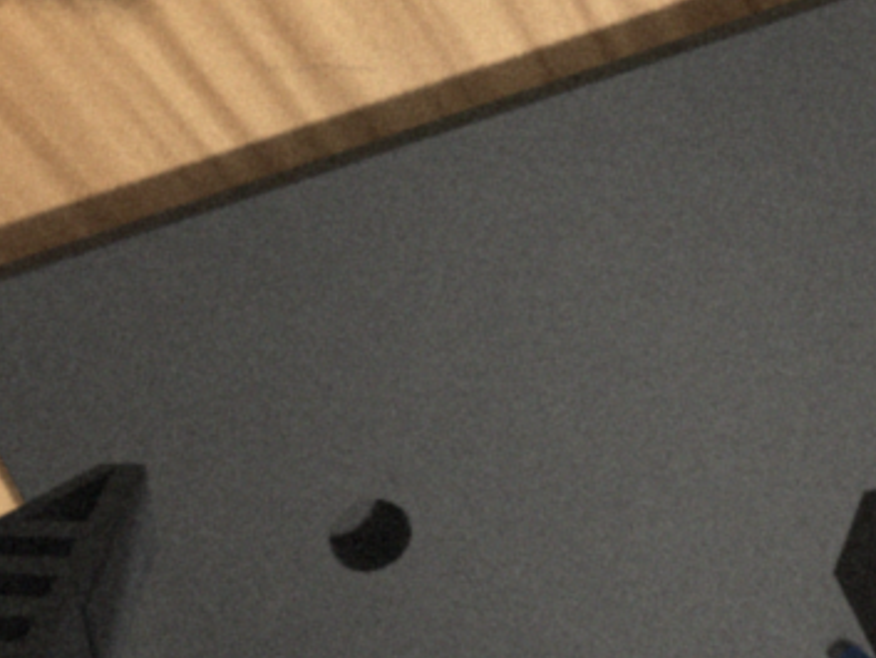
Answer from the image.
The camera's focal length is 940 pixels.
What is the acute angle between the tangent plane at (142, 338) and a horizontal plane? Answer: 0°
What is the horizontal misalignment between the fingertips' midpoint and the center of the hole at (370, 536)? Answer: 6 cm
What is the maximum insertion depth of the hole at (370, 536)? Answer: 1 cm
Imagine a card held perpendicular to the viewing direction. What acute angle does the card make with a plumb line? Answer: 65°
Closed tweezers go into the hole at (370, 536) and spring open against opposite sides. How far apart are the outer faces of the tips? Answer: 2 cm
